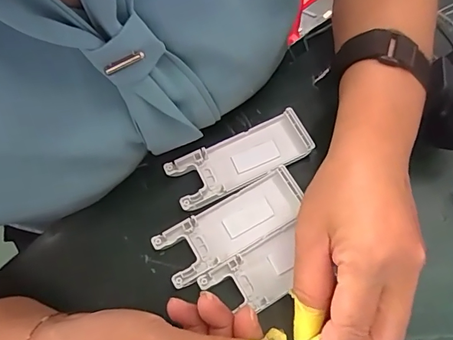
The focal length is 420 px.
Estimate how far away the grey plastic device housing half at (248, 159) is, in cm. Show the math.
Endpoints: (179, 201), (312, 139)
Physical size ≈ 11.0 cm
Apparent size = √((312 − 179)² + (201 − 139)²) = 147 px
Distance = focal length × physical size / apparent size = 420 × 11.0 / 147 = 31.4 cm
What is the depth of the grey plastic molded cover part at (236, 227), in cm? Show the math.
Endpoints: (155, 249), (290, 174)
Physical size ≈ 10.9 cm
Apparent size = √((290 − 155)² + (249 − 174)²) = 154 px
Distance = focal length × physical size / apparent size = 420 × 10.9 / 154 = 29.7 cm
